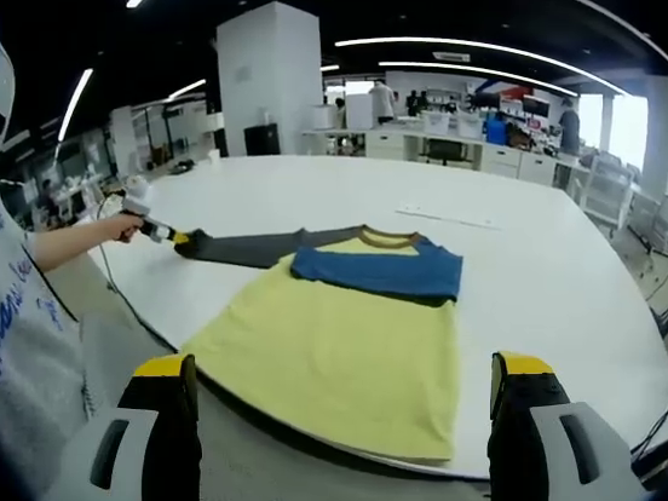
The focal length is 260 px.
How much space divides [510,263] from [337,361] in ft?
1.318

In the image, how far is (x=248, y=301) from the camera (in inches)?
15.87

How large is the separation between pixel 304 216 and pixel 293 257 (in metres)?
0.215

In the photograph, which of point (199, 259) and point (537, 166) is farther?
point (537, 166)

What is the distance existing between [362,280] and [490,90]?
7037mm

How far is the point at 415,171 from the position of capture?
1.016 m

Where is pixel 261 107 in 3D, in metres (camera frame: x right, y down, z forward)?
(-0.893, -1.739, 2.686)

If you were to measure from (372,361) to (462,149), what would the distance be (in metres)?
3.371

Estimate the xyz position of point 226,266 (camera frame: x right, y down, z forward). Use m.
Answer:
(-0.222, 0.034, 0.499)

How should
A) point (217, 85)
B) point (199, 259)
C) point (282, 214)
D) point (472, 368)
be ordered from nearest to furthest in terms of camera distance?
point (472, 368) → point (199, 259) → point (282, 214) → point (217, 85)

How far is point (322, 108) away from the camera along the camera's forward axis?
2488 millimetres

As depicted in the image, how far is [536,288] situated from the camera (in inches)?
14.43

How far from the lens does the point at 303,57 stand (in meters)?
2.629

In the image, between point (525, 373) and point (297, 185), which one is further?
point (297, 185)

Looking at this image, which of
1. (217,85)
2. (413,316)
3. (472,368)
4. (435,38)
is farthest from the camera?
(435,38)

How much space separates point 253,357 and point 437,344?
247mm

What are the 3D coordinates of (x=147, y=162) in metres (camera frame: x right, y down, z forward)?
(-4.357, -1.993, 4.518)

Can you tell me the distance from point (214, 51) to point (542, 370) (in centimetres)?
434.0

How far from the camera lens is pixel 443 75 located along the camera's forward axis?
5.040 m

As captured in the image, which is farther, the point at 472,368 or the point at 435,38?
the point at 435,38

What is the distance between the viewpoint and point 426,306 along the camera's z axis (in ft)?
1.215

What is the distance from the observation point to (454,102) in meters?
5.085

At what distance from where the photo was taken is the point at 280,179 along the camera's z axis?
1005 millimetres
